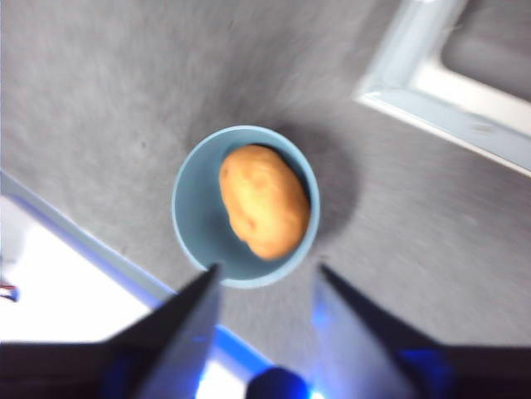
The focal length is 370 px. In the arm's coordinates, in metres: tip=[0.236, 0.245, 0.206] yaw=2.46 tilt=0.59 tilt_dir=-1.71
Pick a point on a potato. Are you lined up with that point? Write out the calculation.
Potato: pixel (263, 203)
Going straight down, the gripper lands at: (343, 257)
Gap right in the picture ≈ -0.049 m
Gap up in the picture ≈ 0.039 m
Picture right, in the arm's axes = (cos(yaw), sin(yaw)) = (cos(2.46), sin(2.46)) = (-0.777, 0.630)
Picture up, in the arm's axes = (-sin(yaw), cos(yaw)) = (-0.630, -0.777)
Move = gap right × picture right + gap up × picture up = -0.049 × (-0.777, 0.630) + 0.039 × (-0.630, -0.777) = (0.014, -0.061) m
Target = tip + move = (0.236, 0.245) + (0.014, -0.061) = (0.250, 0.184) m
Length of the move = √(0.014² + (-0.061)²) = 0.063 m
Lined up (within 0.02 m)? 0.063 ≥ 0.02, so no
